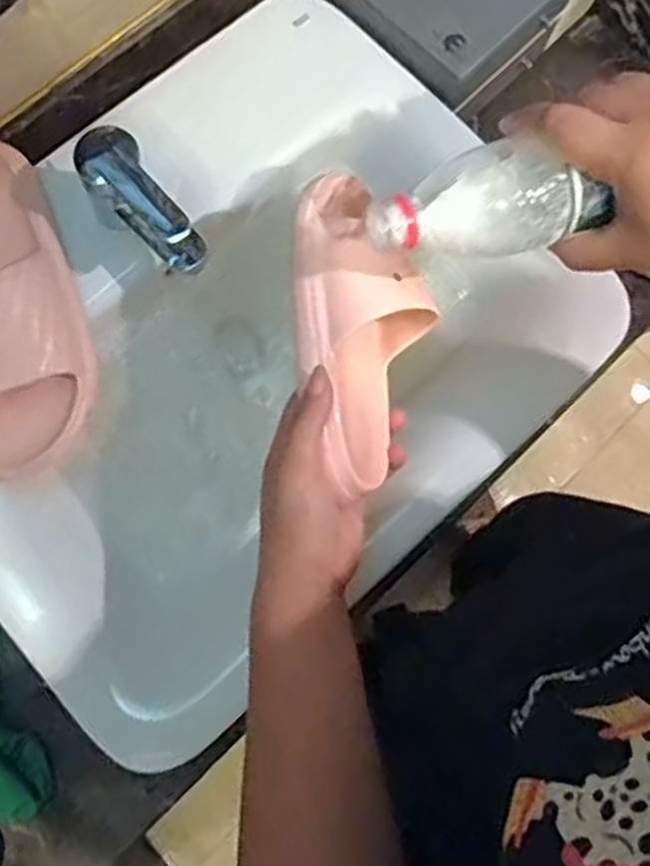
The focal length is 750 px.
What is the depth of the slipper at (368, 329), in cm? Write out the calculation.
Opposite edges: (343, 173), (366, 494)
Actual span parallel to the image plane ≈ 21.1 cm
Span in the image = sqrt((366 - 343)^2 + (494 - 173)^2) = 322 px
Distance = focal length * actual span / span in the image = 750 * 21.1 / 322 = 49.1 cm
